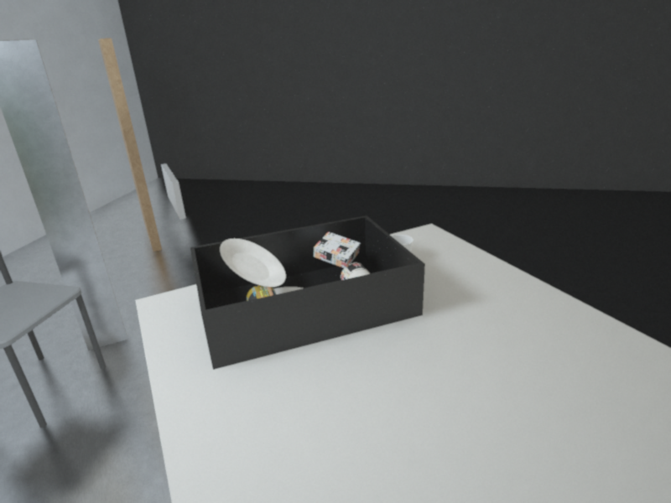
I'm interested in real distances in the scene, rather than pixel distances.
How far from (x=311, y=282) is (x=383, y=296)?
0.35 m

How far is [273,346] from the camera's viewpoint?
1.16 meters

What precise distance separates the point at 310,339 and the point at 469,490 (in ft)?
1.75

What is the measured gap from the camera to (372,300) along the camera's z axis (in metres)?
1.21

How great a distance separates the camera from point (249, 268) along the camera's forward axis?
4.340 feet

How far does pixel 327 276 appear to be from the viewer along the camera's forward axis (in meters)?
1.53

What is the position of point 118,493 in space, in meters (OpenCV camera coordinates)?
(-0.789, 0.881, 1.621)

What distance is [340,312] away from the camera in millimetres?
1190

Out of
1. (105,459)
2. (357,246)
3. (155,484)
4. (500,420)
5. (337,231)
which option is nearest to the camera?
(500,420)

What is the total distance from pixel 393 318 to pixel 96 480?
1.32 metres

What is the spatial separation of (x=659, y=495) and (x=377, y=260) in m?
0.94

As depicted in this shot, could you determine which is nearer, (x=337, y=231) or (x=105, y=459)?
(x=337, y=231)

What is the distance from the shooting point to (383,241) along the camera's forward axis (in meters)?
1.44

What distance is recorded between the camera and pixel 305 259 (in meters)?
1.54

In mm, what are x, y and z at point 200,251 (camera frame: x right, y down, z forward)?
(-424, -1, 1394)

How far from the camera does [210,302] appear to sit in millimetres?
1410

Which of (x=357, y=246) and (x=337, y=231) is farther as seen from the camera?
(x=337, y=231)

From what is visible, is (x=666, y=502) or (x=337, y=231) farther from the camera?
(x=337, y=231)

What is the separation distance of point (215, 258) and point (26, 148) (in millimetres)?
1177

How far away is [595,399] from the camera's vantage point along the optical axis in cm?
98.0

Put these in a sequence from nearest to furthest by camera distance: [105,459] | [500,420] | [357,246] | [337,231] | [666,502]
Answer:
1. [666,502]
2. [500,420]
3. [357,246]
4. [337,231]
5. [105,459]

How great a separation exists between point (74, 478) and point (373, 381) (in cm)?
136.3

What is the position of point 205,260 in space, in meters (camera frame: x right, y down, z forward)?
(-0.411, 0.028, 1.413)
